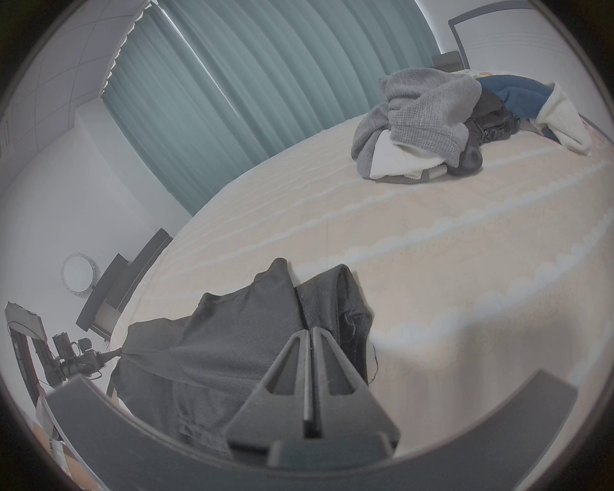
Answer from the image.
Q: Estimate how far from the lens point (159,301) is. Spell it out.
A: Thirty-three centimetres.
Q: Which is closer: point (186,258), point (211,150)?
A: Point (186,258).
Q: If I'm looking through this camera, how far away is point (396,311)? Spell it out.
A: Ten centimetres.
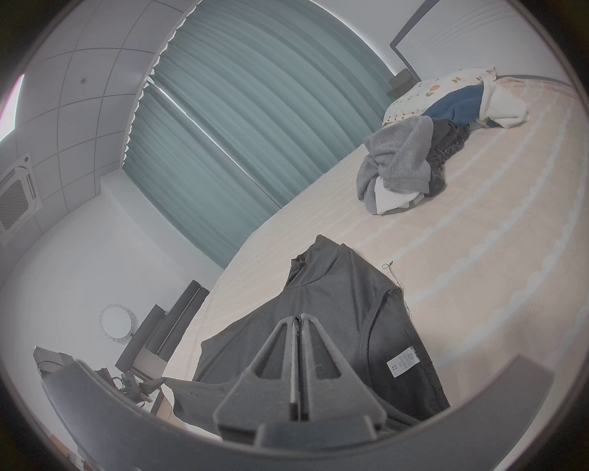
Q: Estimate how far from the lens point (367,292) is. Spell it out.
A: Twenty-one centimetres.
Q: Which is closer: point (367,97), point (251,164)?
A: Point (367,97).
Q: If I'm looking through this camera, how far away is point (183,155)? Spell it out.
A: One hundred fifty-five centimetres.
